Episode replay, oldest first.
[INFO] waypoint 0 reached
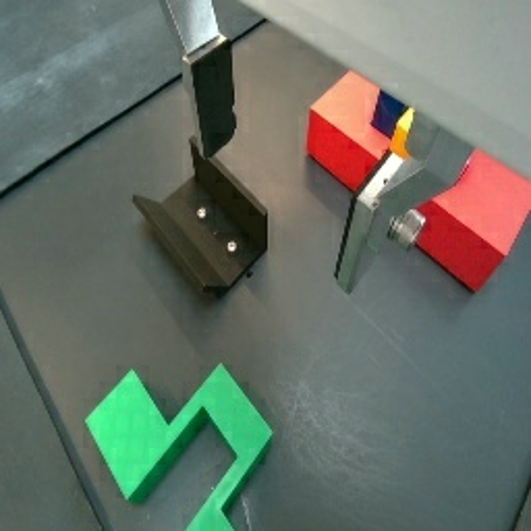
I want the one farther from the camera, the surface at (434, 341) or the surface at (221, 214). The surface at (221, 214)
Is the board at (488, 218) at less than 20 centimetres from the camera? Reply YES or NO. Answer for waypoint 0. NO
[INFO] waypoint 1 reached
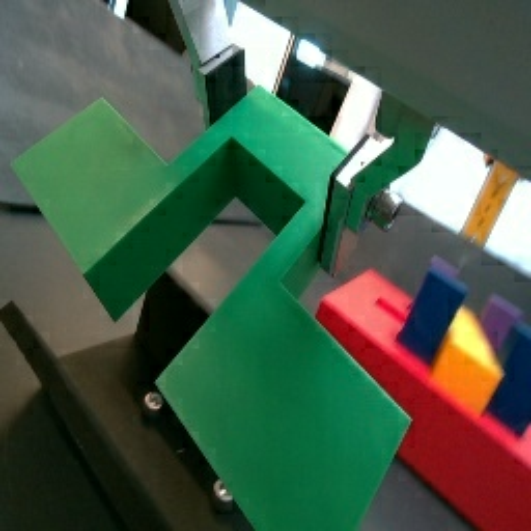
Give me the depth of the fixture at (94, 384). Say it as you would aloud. Seventeen centimetres
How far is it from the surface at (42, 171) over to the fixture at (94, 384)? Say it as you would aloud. Ten centimetres
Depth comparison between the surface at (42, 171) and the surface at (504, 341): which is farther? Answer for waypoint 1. The surface at (504, 341)
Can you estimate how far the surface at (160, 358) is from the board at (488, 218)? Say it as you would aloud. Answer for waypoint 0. Thirty-three centimetres
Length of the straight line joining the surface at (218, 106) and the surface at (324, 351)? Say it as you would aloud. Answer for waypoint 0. Twenty centimetres
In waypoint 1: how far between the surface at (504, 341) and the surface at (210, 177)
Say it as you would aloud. Twenty-five centimetres
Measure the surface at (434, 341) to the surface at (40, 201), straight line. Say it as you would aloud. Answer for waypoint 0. Forty-six centimetres
